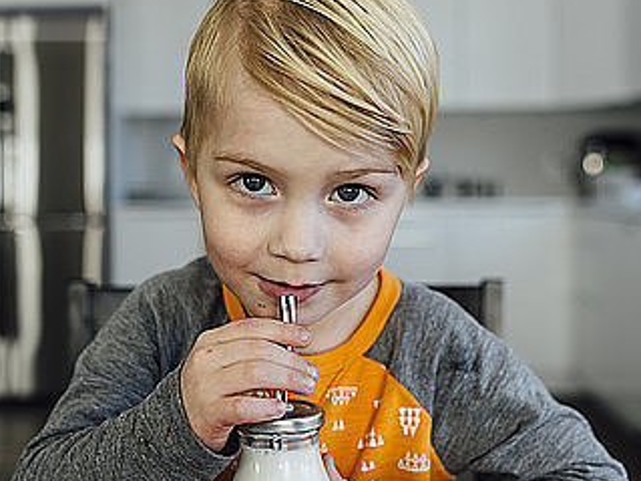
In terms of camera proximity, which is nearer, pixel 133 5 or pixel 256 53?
pixel 256 53

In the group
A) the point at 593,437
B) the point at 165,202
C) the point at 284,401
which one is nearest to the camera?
the point at 284,401

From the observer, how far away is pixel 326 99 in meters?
0.63

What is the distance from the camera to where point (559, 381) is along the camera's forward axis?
15.7ft

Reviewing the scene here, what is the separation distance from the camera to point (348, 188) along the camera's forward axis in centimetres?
65

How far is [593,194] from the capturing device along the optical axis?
5416mm

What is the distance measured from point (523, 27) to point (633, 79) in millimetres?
755

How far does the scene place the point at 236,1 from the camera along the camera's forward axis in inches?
27.5

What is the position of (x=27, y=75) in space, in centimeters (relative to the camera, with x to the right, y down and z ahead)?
(-118, -66, 496)

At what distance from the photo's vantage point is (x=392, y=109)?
66 cm

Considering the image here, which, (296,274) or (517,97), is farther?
(517,97)

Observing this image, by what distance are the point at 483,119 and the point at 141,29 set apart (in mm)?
1626

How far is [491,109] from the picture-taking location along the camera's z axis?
5663 millimetres

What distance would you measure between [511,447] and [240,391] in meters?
0.28

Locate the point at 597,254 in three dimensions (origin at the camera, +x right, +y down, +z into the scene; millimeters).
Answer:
(1052, 52, 4493)

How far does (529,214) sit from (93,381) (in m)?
4.23

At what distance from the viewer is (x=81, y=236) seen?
493cm

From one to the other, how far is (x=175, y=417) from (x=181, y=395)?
0.05ft

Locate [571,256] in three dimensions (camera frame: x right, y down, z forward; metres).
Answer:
(1.05, 0.07, 4.94)

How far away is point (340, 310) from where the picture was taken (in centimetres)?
84

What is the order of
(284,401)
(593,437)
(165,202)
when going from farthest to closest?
1. (165,202)
2. (593,437)
3. (284,401)

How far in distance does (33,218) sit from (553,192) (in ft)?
7.91

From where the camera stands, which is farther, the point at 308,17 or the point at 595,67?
the point at 595,67
